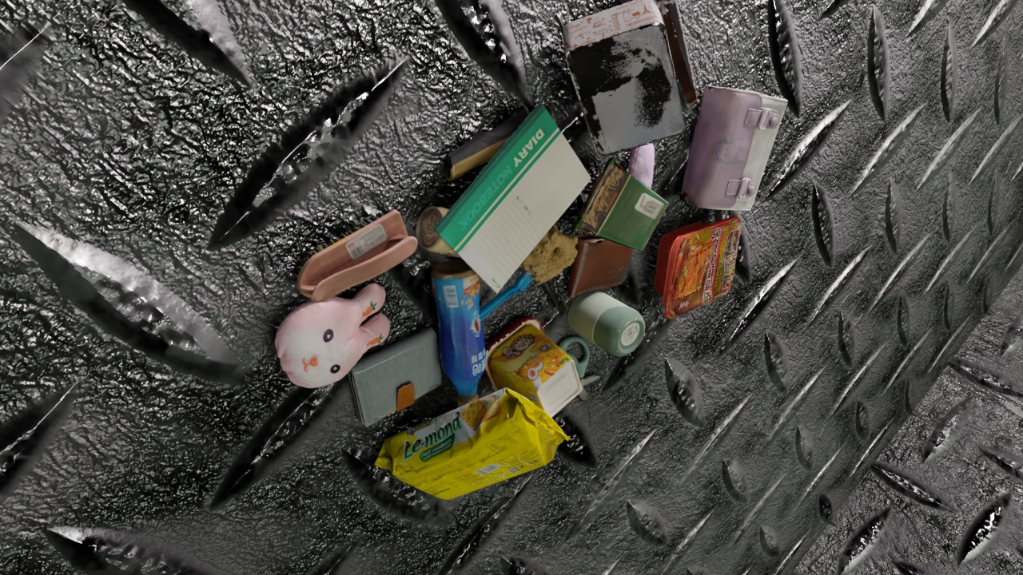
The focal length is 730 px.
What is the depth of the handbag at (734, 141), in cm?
123.2
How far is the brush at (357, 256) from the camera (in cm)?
86.4
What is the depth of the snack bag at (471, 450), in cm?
106.1
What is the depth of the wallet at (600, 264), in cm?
118.4
